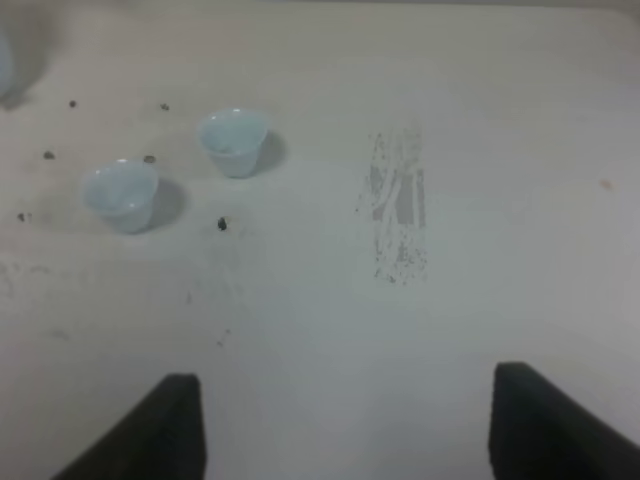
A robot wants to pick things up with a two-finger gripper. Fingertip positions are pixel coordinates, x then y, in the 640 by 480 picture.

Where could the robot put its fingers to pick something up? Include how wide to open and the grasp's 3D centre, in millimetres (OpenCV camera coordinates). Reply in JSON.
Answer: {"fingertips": [[192, 146], [277, 161]], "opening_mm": 74, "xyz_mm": [-73, -73, 512]}

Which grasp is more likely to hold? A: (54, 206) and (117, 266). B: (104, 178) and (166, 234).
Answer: B

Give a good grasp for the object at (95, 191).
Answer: [[75, 225], [178, 194]]

